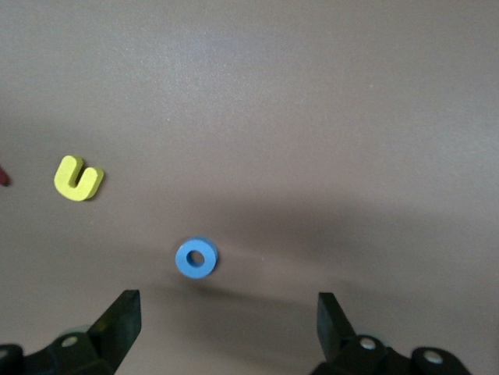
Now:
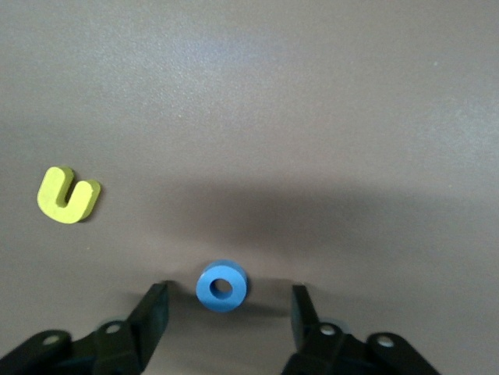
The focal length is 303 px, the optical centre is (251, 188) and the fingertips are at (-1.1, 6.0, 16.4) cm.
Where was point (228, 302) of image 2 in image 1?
[200, 270]
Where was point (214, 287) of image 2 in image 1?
[190, 257]
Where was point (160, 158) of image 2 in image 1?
[152, 153]
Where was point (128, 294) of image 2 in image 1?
[121, 261]
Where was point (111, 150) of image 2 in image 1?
[113, 144]
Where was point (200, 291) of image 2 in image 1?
[178, 259]
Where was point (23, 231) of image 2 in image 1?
[41, 206]
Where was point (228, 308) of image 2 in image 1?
[199, 275]
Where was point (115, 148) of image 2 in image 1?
[116, 143]
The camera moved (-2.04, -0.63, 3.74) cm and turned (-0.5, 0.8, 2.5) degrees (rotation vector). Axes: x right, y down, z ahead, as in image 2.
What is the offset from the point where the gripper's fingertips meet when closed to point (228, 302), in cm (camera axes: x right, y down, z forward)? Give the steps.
Match in image 1: (200, 270)
Lens distortion: small
Without the rotation = (200, 270) rotated by (0.5, -0.8, -2.5) degrees = (199, 270)
Disparity in y = 270 - 302 = -32 px
Pixels from centre = 270 - 188 = 82 px
Depth = (focal length · move down - pixels from centre · move ahead) / disparity = (303 · (-0.63) - 82 · 3.74) / (-32) = (-190.89 - 306.68) / (-32) = -497.57 / (-32) = 15.5 cm
Right of the camera = (x - centre x) · depth / focal length = (228 - 251) · 15.5 / 303 = -1.2 cm
Down from the camera = (y - centre y) · depth / focal length = (302 - 188) · 15.5 / 303 = 5.8 cm
Offset = (right, down, depth) - fingertips = (-1.2, 5.8, 15.5) - (-1.1, 6.0, 16.4) = (-0.1, -0.2, -0.9) cm
Is that point where the fingertips would close? yes
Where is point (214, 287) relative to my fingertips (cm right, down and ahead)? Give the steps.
Match in image 1: (190, 257)
Lens distortion: small
Without the rotation = (190, 257) rotated by (0.5, -0.8, -2.5) degrees = (189, 257)
Disparity in y = 257 - 287 = -30 px
Pixels from centre = 257 - 188 = 69 px
Depth = (focal length · move down - pixels from centre · move ahead) / disparity = (303 · (-0.63) - 69 · 3.74) / (-30) = (-190.89 - 258.06) / (-30) = -448.95 / (-30) = 15.0 cm
Right of the camera = (x - centre x) · depth / focal length = (214 - 251) · 15.0 / 303 = -1.8 cm
Down from the camera = (y - centre y) · depth / focal length = (287 - 188) · 15.0 / 303 = 4.9 cm
Offset = (right, down, depth) - fingertips = (-1.8, 4.9, 15.0) - (-1.1, 6.0, 16.4) = (-0.7, -1.1, -1.4) cm
Is that point where the fingertips would close? maybe
